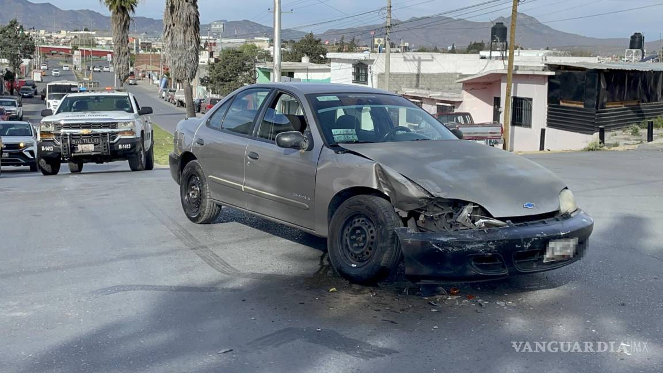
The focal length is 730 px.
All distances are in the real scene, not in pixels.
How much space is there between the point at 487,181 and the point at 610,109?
94.4 feet

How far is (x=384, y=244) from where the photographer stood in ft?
18.2

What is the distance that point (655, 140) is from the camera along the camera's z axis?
2658cm

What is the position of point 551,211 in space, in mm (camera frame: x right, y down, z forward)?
(1687, 192, 5641)

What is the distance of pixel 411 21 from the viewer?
48.2 metres

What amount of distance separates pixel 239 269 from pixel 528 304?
255cm

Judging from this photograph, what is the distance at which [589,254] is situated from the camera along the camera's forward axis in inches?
279

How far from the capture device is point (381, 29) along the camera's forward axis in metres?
48.7

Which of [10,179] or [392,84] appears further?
[392,84]

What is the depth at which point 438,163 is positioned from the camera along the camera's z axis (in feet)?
19.4

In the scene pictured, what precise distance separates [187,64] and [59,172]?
54.3 feet

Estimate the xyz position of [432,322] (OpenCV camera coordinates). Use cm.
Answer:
(70, 94, 511)

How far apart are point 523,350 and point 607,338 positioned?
638mm

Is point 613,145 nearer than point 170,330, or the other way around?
point 170,330

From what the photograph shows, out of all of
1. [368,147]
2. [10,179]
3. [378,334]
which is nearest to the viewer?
[378,334]

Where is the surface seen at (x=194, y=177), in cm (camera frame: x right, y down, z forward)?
(-156, -11, 838)

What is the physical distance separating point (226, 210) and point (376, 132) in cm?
318

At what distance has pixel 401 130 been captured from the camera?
687 centimetres

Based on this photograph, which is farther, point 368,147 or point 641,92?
point 641,92

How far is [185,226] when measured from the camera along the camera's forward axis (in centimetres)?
840

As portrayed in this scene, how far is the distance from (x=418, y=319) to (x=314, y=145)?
2.01 meters

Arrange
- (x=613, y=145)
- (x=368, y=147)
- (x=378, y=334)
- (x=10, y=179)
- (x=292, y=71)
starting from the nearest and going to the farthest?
(x=378, y=334) → (x=368, y=147) → (x=10, y=179) → (x=613, y=145) → (x=292, y=71)

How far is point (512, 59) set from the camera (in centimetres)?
3322
